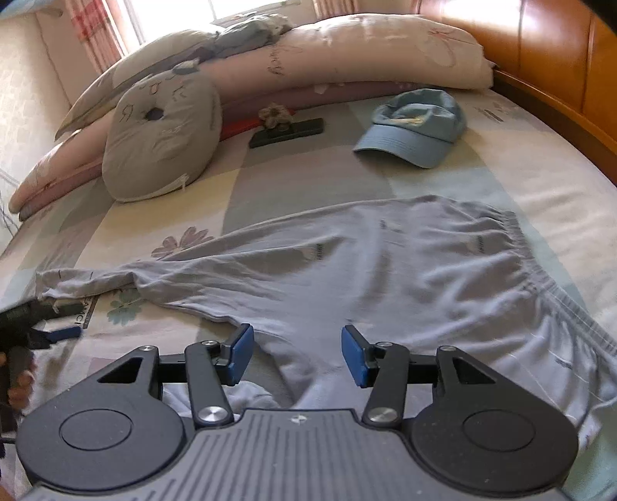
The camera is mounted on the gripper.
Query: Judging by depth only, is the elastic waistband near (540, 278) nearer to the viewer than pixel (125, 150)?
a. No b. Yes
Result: b.
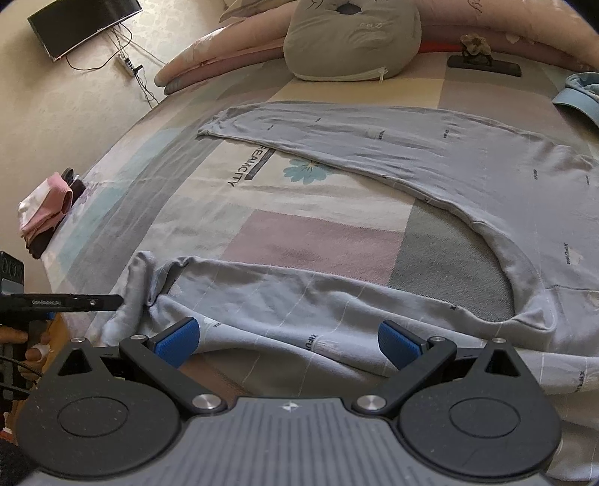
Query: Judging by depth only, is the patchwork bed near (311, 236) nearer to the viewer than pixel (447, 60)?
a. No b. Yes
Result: b.
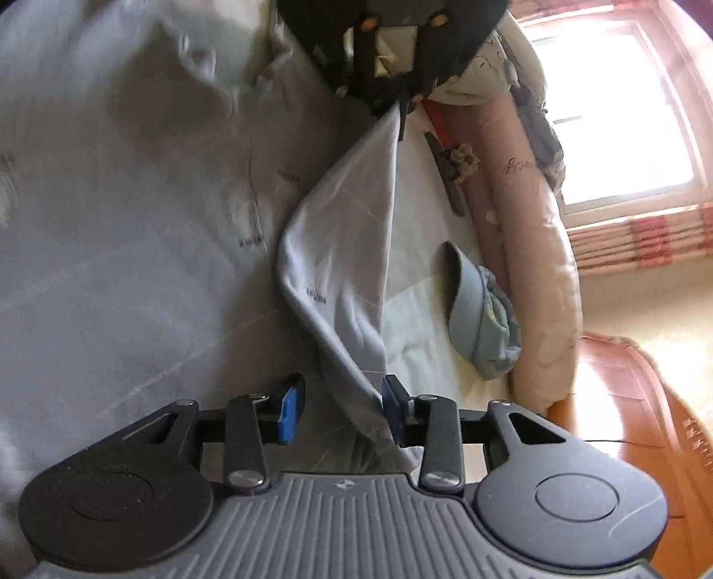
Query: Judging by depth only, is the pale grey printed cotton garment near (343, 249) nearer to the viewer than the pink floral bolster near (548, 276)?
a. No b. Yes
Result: b.
